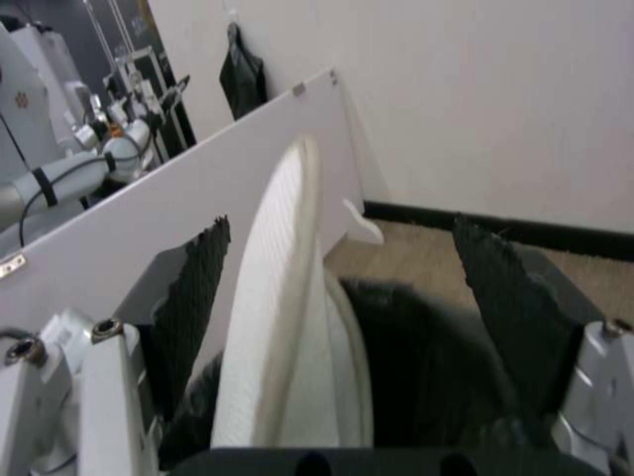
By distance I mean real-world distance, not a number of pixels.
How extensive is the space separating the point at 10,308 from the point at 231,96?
1.086 m

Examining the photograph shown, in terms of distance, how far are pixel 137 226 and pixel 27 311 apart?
0.653 ft

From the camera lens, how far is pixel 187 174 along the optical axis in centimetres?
71.7

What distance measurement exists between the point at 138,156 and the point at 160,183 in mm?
351

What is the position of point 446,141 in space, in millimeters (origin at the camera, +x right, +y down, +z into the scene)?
(346, -198, 860)

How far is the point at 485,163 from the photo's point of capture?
2.668ft

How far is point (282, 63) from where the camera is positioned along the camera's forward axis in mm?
1188

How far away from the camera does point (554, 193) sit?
72.9 cm

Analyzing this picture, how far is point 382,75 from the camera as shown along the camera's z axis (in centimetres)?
91.7

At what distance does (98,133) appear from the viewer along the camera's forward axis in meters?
1.283

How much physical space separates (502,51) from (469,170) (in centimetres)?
23.4

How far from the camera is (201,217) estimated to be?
0.744m

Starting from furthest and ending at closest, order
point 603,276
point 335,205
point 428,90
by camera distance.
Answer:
point 335,205, point 428,90, point 603,276

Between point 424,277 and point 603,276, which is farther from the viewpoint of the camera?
point 424,277

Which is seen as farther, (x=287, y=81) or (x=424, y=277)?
(x=287, y=81)

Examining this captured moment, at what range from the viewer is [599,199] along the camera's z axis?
67.4 centimetres

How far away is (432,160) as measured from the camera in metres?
0.917

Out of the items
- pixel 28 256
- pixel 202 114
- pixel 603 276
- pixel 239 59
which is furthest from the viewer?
pixel 202 114

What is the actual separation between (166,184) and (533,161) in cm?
82.0

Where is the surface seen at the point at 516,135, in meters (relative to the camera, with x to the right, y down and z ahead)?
(0.456, -0.180, 0.734)

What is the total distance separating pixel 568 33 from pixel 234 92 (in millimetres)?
1191

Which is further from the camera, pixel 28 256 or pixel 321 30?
pixel 321 30

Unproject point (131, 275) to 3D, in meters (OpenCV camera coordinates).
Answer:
(-0.377, 0.053, 0.648)
